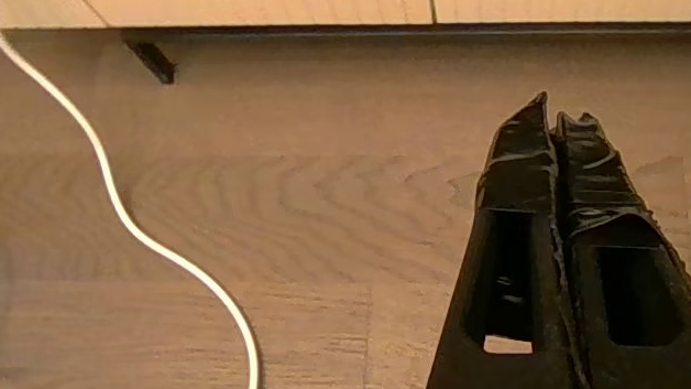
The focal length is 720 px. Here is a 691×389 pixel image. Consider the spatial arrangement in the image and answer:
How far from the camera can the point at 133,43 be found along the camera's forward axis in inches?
29.51

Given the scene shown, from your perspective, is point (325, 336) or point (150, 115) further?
point (150, 115)

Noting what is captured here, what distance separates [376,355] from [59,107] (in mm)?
449

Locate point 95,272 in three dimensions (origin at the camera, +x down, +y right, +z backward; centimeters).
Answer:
(7.8, -24.6, -78.7)

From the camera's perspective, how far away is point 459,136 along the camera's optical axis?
2.477ft

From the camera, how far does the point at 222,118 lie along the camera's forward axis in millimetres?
812

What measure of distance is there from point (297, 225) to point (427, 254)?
13.7cm

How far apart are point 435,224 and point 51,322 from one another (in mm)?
395

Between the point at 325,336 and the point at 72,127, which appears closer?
the point at 325,336

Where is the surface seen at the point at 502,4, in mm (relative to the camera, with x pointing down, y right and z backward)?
(-166, 138, -609)

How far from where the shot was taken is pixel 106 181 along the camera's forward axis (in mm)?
770

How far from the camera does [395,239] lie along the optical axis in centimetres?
73.4

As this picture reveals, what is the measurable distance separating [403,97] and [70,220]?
0.369 metres

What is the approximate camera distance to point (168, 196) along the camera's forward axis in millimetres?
795

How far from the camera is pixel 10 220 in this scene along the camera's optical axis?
0.827 meters

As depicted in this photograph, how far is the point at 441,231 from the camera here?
727 mm

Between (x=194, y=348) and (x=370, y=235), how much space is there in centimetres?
20.1

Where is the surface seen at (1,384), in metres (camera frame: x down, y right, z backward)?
(0.183, -0.327, -0.776)

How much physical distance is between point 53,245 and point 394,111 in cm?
37.7

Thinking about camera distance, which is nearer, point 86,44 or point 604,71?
point 604,71

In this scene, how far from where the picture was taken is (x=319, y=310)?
726 mm
